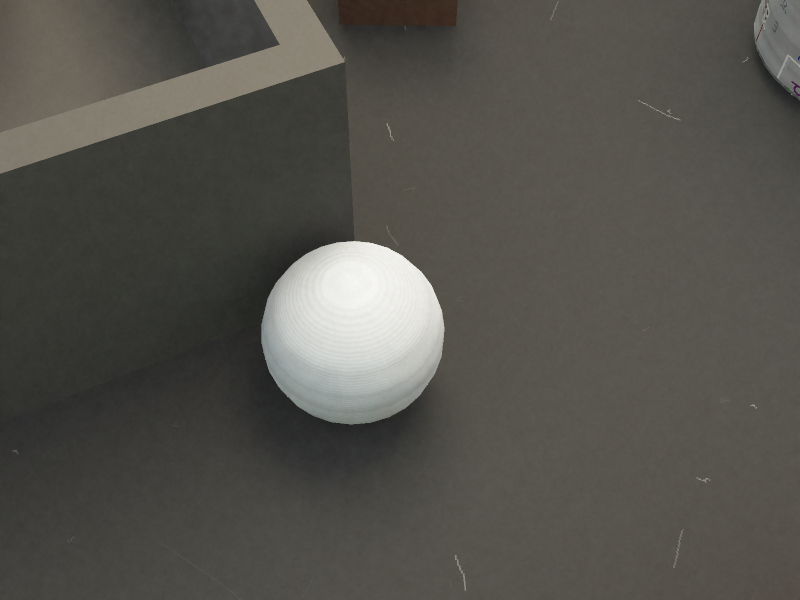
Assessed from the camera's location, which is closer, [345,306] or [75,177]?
[75,177]

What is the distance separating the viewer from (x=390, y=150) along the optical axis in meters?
0.267

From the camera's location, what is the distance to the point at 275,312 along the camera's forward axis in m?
0.201

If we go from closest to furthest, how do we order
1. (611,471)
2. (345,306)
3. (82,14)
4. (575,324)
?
(345,306), (611,471), (575,324), (82,14)

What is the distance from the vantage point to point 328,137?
0.194 meters

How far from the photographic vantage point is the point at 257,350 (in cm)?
23.3

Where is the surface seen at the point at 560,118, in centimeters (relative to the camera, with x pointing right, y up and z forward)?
(4.5, 5.1, 27.4)

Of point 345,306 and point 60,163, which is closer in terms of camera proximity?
point 60,163

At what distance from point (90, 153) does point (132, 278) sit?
38 millimetres

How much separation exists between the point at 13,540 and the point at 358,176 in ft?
0.405

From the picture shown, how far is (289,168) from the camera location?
0.645 feet

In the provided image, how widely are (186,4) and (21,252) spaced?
117 millimetres

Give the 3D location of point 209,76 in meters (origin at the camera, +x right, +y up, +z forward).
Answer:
(-0.035, 0.041, 0.177)

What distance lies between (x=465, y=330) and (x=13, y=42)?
16.1cm

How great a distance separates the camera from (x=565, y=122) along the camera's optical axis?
273mm

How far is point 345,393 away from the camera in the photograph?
0.196 meters

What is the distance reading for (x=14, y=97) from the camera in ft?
0.894
